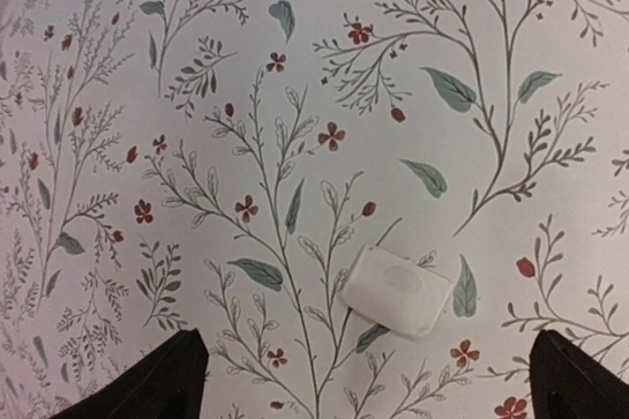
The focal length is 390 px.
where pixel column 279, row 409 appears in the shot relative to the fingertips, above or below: Below.
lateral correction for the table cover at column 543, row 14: Right.
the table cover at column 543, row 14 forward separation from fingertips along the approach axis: 14.0 centimeters.
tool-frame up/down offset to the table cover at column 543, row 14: Up: 7.7 centimeters.
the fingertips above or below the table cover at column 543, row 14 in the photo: Below.
